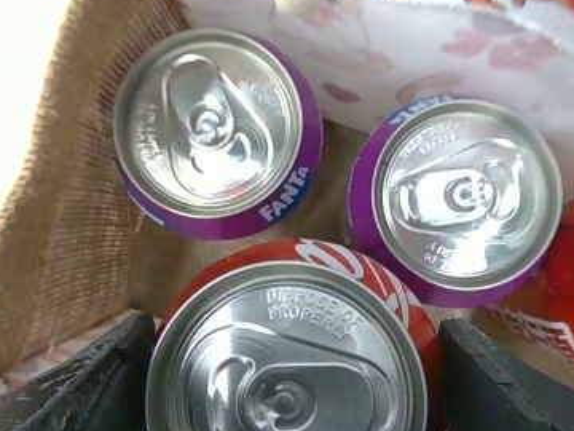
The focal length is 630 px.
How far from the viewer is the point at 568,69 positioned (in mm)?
162

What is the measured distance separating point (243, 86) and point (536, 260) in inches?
3.80

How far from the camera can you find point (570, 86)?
0.550ft

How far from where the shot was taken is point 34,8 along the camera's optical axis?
0.30 m

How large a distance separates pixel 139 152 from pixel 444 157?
0.281ft

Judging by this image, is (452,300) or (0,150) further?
(0,150)

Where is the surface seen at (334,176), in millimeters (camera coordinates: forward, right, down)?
(284, 22, -18)

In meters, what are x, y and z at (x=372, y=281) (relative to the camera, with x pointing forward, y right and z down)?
(0.119, 0.016, 0.013)

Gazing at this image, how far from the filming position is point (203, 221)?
0.18 meters

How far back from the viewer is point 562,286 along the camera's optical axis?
18.1 cm

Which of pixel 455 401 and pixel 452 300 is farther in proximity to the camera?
pixel 452 300

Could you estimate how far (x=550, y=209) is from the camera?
0.567 ft

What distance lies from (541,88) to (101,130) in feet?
0.41

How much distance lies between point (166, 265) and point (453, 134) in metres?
0.16

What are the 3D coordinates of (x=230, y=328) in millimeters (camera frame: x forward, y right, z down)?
(116, -10, 21)

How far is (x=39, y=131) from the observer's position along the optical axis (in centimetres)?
14.5

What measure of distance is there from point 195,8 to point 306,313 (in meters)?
0.11

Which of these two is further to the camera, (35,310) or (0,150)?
(0,150)

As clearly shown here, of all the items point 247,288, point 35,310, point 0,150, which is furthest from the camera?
point 0,150

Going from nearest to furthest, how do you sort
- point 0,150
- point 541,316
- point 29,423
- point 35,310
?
point 29,423 < point 35,310 < point 541,316 < point 0,150

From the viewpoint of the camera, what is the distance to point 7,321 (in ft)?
0.51

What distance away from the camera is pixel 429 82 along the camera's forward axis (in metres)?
0.20

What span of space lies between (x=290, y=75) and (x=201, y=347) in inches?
3.61
